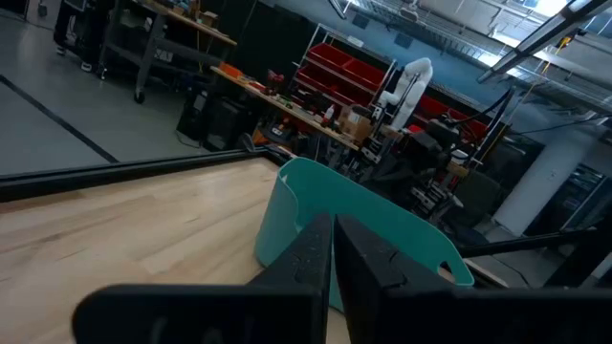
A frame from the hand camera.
| gripper tip distance to the basket @ [384, 222] | 42.9 cm |
